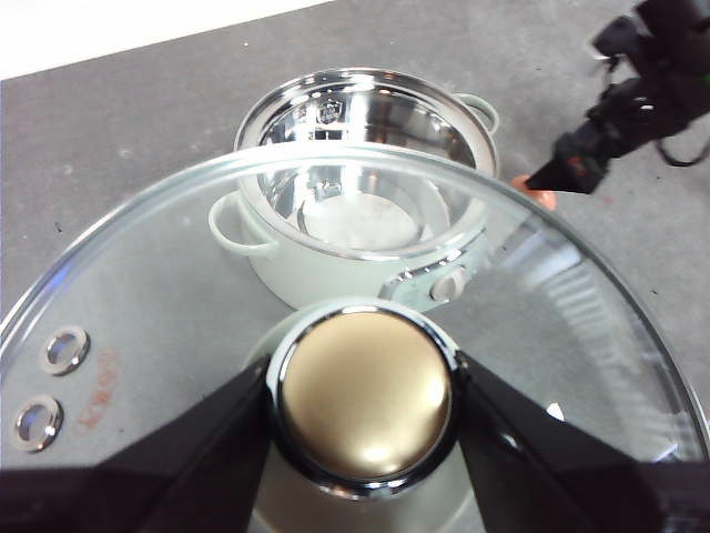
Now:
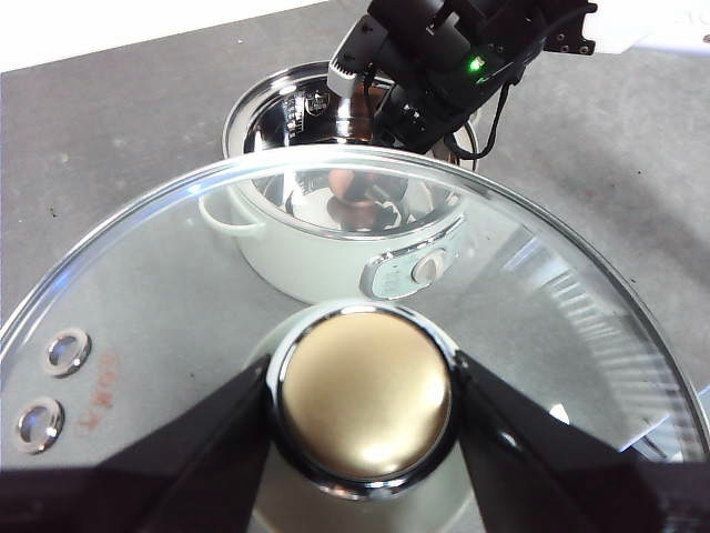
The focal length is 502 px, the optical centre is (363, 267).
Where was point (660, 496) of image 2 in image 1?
on the gripper
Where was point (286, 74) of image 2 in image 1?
[298, 84]
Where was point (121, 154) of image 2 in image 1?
[127, 165]
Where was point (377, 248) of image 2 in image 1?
[395, 267]
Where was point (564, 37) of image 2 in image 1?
moved
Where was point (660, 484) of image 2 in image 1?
on the gripper
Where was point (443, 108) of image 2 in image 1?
moved
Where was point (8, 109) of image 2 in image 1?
[10, 118]
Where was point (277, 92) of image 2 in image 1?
[288, 102]
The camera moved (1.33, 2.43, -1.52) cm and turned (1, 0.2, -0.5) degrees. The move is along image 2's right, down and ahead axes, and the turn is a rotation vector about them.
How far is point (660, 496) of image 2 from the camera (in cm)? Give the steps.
In image 1: it moves with the camera, so can't triangulate
Estimated depth ≈ 5.2 cm
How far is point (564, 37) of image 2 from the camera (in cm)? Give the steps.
In image 1: it moved, so can't triangulate
Estimated depth ≈ 32.4 cm
